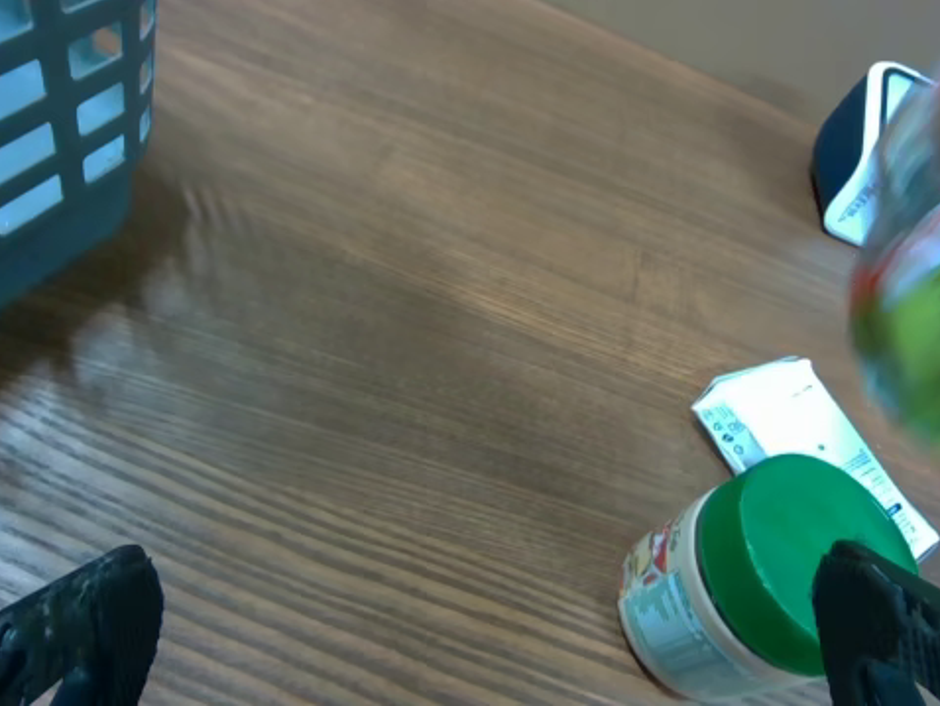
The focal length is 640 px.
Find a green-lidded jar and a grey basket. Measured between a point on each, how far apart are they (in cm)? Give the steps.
Green-lidded jar: pixel (714, 604), depth ≈ 19.6 cm
Grey basket: pixel (6, 79), depth ≈ 17.4 cm
Difference across the image ≈ 25.4 cm
Depth difference = 19.6 − 17.4 = 2.2 cm
Straight-line distance = √(difference across the image² + depth difference²) = √(25.4² + 2.2²) = 25.5 cm
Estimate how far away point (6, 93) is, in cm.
17.7
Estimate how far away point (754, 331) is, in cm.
38.2
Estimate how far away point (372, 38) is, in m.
0.436
